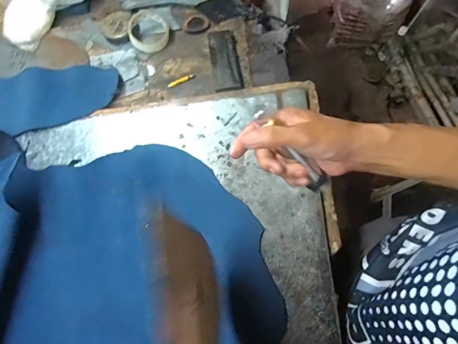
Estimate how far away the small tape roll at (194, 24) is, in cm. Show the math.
Endpoints: (182, 24), (211, 24)
Real size ≈ 6.3 cm
Size in the image = 211 − 182 = 29 px
Focal length ≈ 340 px
Distance from the camera = focal length × real size ÷ size in the image = 340 × 6.3 ÷ 29 = 73.9 cm
